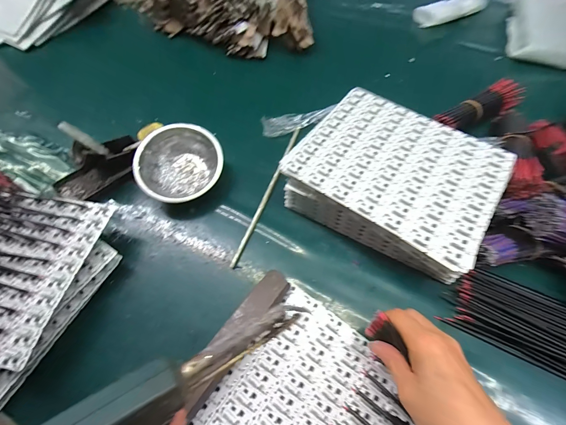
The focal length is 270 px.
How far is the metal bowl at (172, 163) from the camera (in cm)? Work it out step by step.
Opposite edges: (132, 162), (224, 162)
Physical size: about 14.6 cm
Size in pixels = 224 - 132 = 92 px
Distance = focal length * physical size / size in pixels = 270 * 14.6 / 92 = 42.8 cm
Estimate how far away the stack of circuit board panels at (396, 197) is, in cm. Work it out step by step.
Opposite edges: (279, 162), (478, 250)
Physical size: about 31.4 cm
Size in pixels = sqrt((478 - 279)^2 + (250 - 162)^2) = 218 px
Distance = focal length * physical size / size in pixels = 270 * 31.4 / 218 = 38.9 cm
